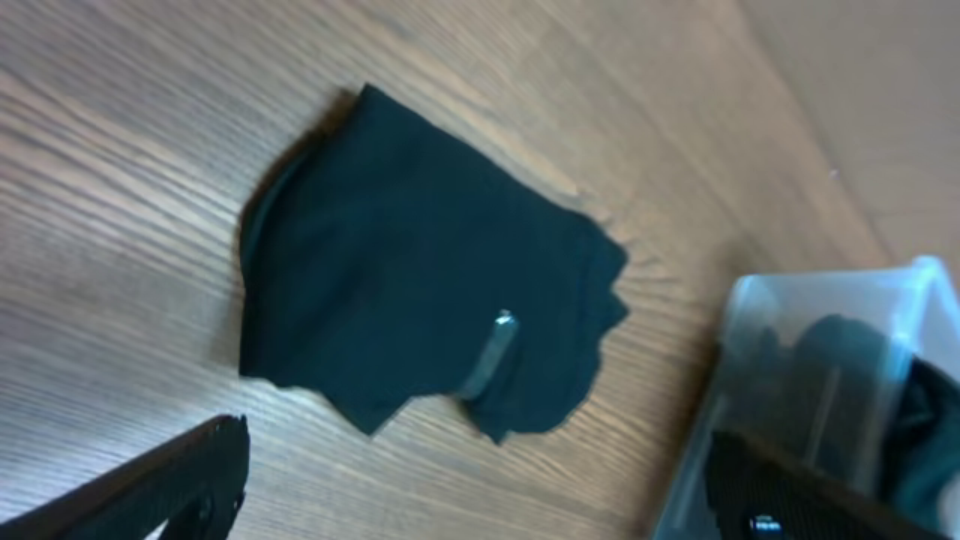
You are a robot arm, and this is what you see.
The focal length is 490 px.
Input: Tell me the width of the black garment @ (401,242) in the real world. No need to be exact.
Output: 15 cm
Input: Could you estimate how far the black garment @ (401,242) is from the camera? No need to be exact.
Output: 23 cm
